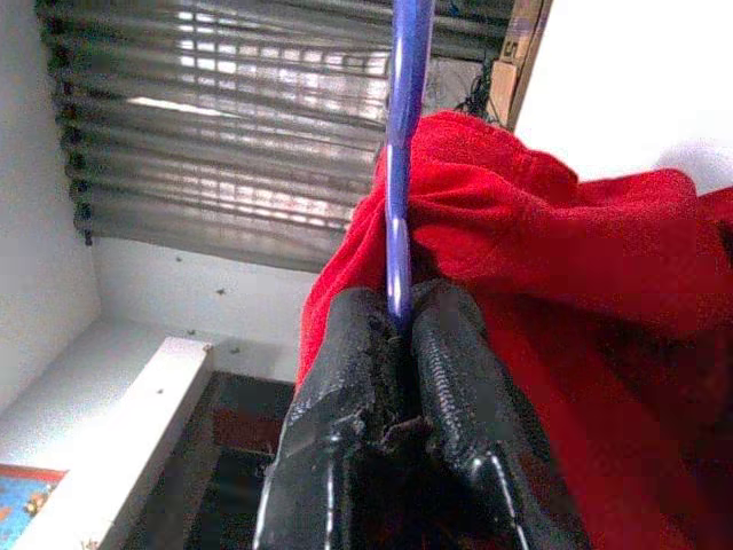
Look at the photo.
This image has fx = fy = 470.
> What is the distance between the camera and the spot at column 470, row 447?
About 5.5 centimetres.
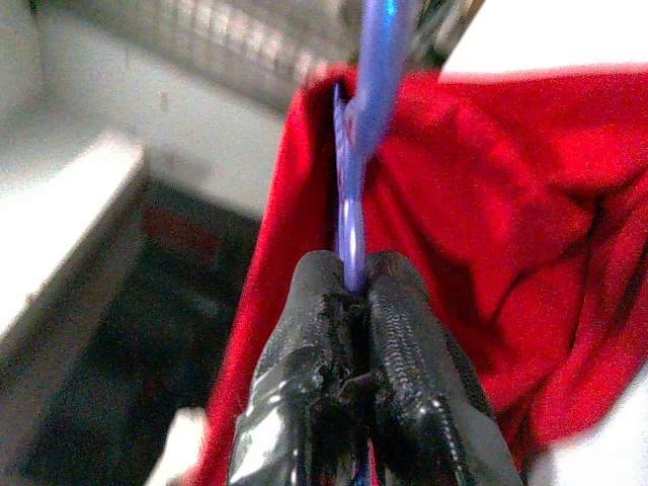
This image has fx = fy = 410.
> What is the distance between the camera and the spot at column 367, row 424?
About 6.2 centimetres.
